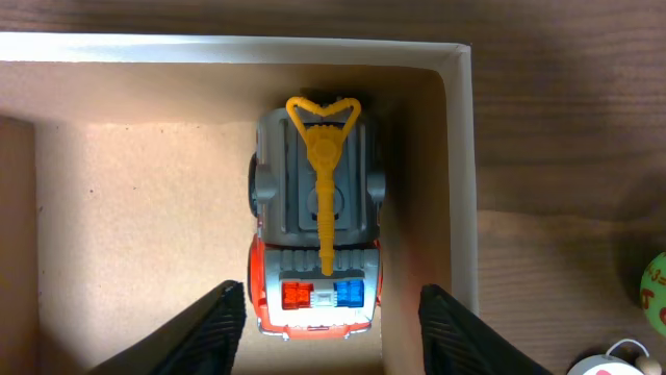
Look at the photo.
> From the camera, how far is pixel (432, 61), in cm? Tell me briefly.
The distance between the lens and pixel (432, 61) is 10.1cm.
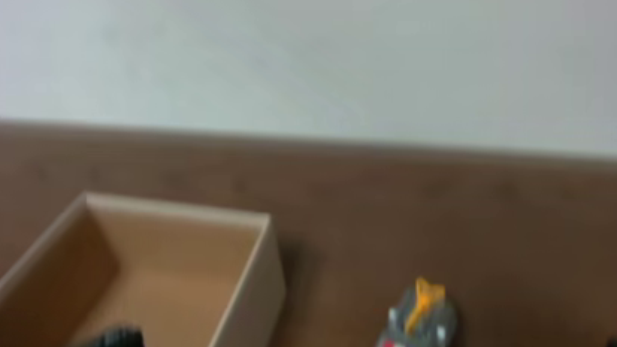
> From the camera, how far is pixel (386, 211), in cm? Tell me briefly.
The distance between the lens and pixel (386, 211) is 54.7cm.
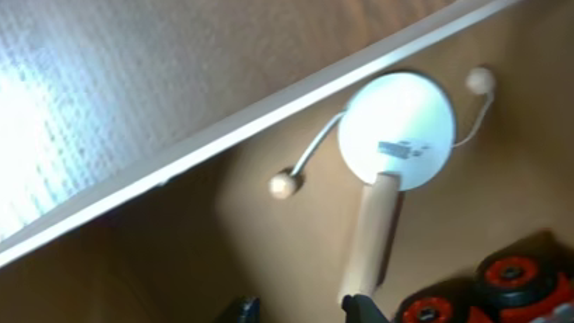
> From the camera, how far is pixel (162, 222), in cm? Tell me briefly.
The distance between the lens and pixel (162, 222) is 19.8cm.
